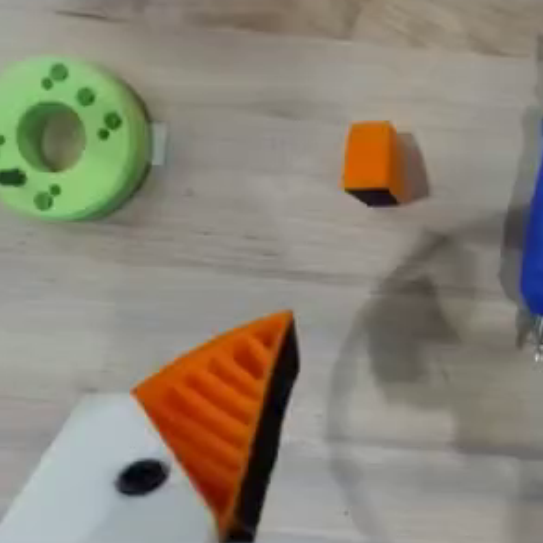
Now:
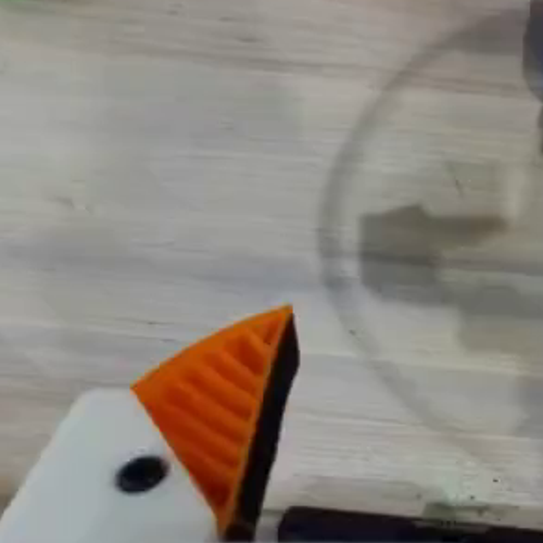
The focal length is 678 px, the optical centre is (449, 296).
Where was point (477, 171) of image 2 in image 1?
[461, 363]
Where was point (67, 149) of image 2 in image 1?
[99, 344]
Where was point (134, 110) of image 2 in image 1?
[163, 311]
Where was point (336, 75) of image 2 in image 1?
[340, 282]
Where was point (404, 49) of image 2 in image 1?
[399, 261]
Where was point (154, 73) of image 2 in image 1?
[184, 281]
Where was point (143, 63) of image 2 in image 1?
[175, 273]
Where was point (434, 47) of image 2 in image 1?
[424, 260]
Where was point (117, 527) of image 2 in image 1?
on the gripper
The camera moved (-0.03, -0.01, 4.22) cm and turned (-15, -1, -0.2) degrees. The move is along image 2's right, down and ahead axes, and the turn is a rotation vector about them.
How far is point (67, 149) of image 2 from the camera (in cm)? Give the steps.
Match in image 1: (99, 344)
Lens distortion: small
With the camera's turn undone = (99, 344) rotated by (15, 1, 0.2) degrees = (109, 164)
Parallax in x = 109 - 67 = 42 px
Pixels from centre = 109 - 449 = -340 px
Depth = (focal length * move right - pixels from centre * move ahead) / parallax = (678 * (-0.03) - (-340) * 4.22) / 42 = (-20.34 - (-1434.8)) / 42 = 1414.46 / 42 = 33.7 cm
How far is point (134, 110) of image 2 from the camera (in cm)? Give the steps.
Match in image 1: (163, 311)
Lens distortion: small
With the camera's turn undone = (163, 311) rotated by (15, 1, 0.2) degrees = (169, 130)
Parallax in x = 169 - 134 = 35 px
Pixels from centre = 169 - 449 = -280 px
Depth = (focal length * move right - pixels from centre * move ahead) / parallax = (678 * (-0.03) - (-280) * 4.22) / 35 = (-20.34 - (-1181.6)) / 35 = 1161.26 / 35 = 33.2 cm
